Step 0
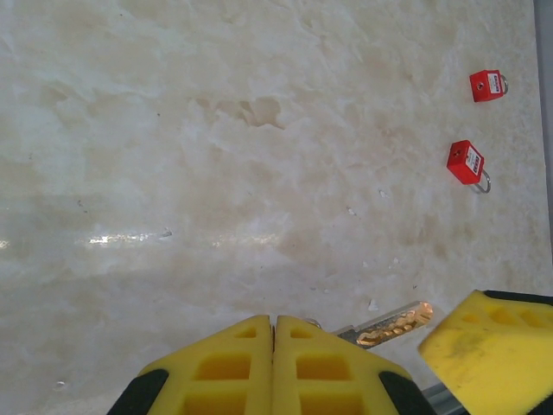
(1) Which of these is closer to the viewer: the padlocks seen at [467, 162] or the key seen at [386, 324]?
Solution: The key
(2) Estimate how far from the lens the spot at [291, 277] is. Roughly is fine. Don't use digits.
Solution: Twenty-nine centimetres
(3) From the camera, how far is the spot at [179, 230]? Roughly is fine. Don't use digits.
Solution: Twenty-four centimetres
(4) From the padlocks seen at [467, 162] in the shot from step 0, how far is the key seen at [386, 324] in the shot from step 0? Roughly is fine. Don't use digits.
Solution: Twenty-three centimetres
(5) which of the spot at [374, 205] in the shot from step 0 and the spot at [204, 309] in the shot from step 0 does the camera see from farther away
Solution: The spot at [374, 205] in the shot from step 0
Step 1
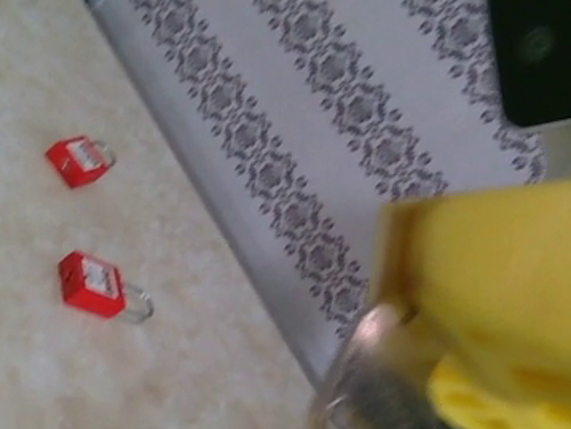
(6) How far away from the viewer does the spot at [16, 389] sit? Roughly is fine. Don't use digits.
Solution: Thirty-six centimetres
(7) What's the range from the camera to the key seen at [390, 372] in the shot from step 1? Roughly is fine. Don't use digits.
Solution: Eleven centimetres
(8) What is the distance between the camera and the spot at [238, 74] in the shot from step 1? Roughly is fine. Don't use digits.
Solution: Eighty centimetres
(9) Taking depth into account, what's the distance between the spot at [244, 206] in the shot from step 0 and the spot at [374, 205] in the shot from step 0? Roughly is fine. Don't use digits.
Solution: Fifteen centimetres
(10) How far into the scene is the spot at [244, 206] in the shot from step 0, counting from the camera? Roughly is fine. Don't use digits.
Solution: Twenty-seven centimetres
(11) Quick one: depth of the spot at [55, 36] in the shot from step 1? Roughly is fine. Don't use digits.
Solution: Sixty-eight centimetres
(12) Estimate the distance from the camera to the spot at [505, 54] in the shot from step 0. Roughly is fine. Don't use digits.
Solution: Fifty-four centimetres
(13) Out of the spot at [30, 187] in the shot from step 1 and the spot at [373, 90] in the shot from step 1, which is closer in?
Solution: The spot at [30, 187] in the shot from step 1
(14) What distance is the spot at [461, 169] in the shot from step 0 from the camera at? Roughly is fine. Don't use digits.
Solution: Forty-two centimetres
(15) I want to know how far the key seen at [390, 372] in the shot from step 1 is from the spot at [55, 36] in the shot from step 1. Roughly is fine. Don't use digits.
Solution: Sixty-seven centimetres
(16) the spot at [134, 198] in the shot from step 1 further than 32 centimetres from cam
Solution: Yep
